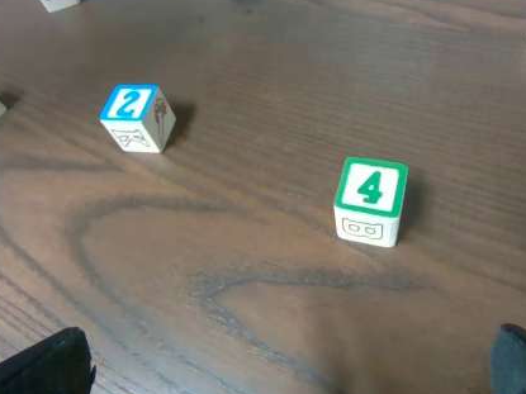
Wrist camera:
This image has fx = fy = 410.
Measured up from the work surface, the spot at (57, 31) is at 0.0cm.
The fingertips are 9.4cm off the work surface.
